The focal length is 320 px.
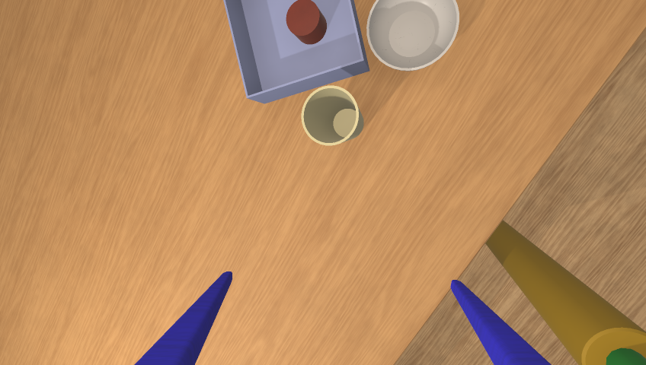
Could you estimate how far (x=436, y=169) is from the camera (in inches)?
17.77

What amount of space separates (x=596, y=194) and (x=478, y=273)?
499 millimetres

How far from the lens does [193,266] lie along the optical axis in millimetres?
578

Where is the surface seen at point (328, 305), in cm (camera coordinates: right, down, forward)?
(0.9, 19.6, 51.5)

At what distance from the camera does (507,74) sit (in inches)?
16.41

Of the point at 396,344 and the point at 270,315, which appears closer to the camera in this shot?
the point at 396,344

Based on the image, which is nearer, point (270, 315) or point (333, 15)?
point (333, 15)

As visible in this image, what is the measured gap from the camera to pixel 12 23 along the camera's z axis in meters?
0.641

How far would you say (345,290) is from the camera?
0.505 metres

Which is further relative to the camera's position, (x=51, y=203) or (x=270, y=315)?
(x=51, y=203)

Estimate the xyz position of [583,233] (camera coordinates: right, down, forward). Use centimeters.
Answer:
(95.0, 18.4, 117.5)

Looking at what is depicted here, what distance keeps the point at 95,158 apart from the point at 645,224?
164.8cm

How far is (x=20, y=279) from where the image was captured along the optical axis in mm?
706

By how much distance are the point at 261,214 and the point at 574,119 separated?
1.488 feet

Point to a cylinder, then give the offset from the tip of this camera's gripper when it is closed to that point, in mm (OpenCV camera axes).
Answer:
(306,21), offset (-29, -256, 320)

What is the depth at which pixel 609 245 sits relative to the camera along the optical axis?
45.56 inches

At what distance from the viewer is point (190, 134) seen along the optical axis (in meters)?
0.554

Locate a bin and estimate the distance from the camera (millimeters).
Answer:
(289, 55), 490 millimeters

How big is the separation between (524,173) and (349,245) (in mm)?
259

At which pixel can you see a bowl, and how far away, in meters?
(411, 31), 0.439 meters

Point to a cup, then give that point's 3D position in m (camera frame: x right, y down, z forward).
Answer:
(331, 115), at (0.013, -0.097, 0.467)
